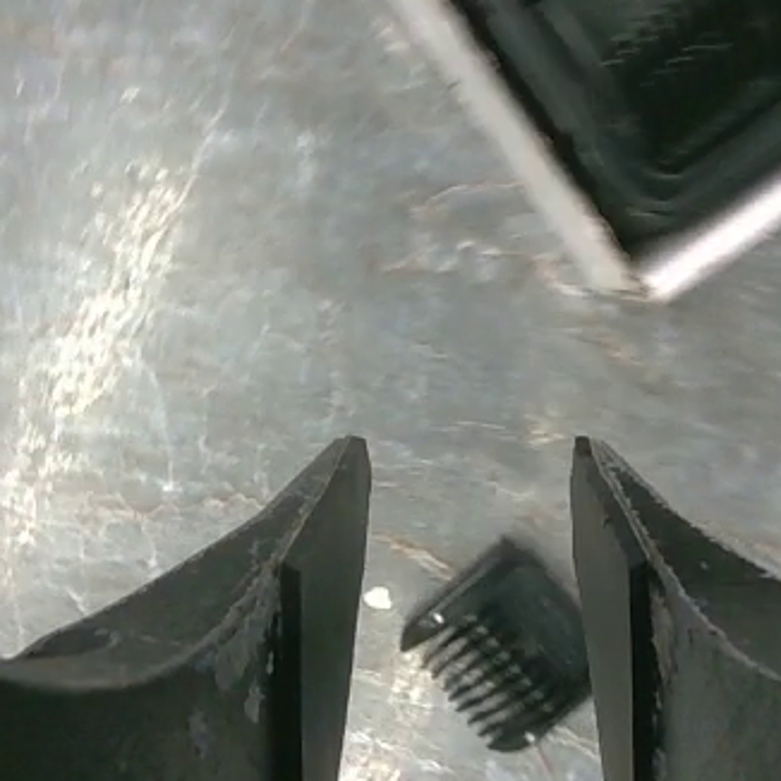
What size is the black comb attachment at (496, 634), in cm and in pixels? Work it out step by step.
Actual span ≈ 4.8 cm
Endpoints: (450, 582), (566, 713)
Apparent span = √((566 − 450)² + (713 − 582)²) = 175 px
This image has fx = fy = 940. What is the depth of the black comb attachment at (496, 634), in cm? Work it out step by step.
Depth = focal length × actual span ÷ apparent span = 940 × 4.8 ÷ 175 = 25.8 cm
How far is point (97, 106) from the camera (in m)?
0.25
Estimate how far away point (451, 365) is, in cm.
26.0
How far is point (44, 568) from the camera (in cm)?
25.7
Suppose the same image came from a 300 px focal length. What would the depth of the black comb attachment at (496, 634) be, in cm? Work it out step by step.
Depth = focal length × actual span ÷ apparent span = 300 × 4.8 ÷ 175 = 8.2 cm
